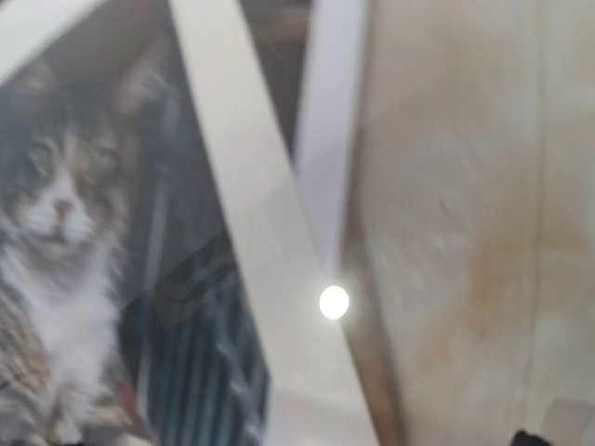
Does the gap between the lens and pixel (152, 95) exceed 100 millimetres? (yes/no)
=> Yes
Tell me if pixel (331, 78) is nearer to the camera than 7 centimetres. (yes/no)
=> No
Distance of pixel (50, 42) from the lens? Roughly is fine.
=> It's roughly 20 centimetres from the lens.
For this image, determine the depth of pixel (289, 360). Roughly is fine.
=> Roughly 13 centimetres from the viewpoint.
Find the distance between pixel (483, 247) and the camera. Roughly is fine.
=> It's 11 centimetres away.
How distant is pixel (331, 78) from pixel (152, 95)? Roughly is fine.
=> 7 centimetres
